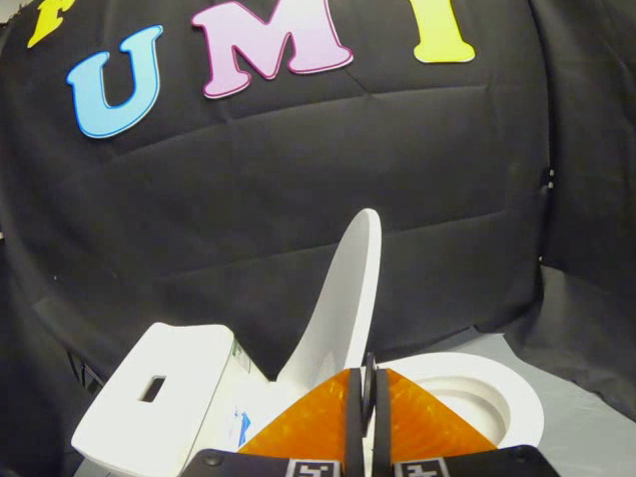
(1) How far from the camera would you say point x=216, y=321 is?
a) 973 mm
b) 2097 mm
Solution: a)
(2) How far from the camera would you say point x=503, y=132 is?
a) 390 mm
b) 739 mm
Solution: b)
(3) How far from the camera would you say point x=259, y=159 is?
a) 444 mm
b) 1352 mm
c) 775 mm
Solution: c)
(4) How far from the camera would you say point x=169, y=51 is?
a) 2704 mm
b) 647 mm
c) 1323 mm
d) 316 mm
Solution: b)
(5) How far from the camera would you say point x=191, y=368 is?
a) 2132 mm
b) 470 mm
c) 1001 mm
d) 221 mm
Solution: b)
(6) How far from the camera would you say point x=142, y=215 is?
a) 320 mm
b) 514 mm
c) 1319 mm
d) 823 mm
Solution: d)
